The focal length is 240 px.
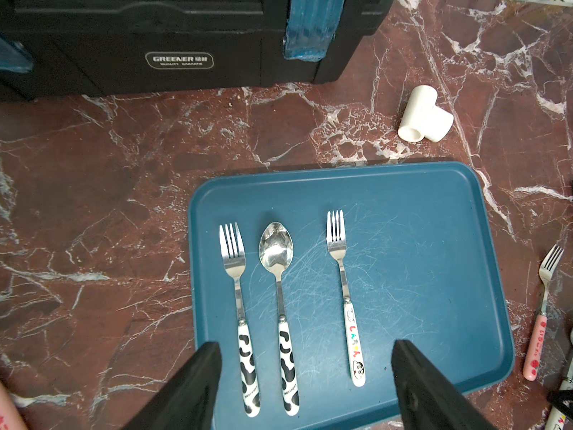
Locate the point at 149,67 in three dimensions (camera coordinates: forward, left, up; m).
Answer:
(0.247, 0.132, 0.135)

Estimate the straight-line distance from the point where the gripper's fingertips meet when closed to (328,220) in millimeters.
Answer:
195

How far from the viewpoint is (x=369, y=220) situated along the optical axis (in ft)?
0.970

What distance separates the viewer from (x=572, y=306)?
324 millimetres

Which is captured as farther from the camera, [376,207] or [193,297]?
[376,207]

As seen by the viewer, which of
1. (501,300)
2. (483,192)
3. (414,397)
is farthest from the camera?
(483,192)

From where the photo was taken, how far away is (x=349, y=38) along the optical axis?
0.795ft

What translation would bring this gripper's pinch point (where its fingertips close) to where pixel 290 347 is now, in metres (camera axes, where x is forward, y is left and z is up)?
(0.157, 0.003, -0.079)

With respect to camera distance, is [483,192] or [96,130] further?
[483,192]

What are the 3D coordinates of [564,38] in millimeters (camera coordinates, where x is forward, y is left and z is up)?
(404, -519, 308)

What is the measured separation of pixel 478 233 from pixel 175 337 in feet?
1.306

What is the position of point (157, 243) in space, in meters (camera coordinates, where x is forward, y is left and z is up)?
(0.269, 0.136, -0.029)

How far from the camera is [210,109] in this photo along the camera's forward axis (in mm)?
298

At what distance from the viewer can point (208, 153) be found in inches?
11.43

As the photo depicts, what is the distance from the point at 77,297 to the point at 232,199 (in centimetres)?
17.2

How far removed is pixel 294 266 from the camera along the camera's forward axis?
275 mm

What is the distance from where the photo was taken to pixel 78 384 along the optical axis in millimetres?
242

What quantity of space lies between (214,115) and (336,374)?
314mm

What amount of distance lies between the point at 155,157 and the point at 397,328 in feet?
1.102

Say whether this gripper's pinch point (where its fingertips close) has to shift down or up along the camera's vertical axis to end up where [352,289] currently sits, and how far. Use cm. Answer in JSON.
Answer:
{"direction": "down", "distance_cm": 3.2}

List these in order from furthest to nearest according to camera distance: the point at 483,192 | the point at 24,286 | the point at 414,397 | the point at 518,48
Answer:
the point at 518,48 > the point at 483,192 > the point at 24,286 > the point at 414,397

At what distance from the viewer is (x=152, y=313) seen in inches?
10.18

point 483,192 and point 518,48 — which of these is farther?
point 518,48

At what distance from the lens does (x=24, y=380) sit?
0.238m

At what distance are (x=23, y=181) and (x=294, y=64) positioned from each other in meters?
0.300

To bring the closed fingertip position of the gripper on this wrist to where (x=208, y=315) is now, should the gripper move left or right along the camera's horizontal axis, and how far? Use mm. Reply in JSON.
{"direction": "left", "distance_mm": 89}

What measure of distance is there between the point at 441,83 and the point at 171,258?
1.431ft
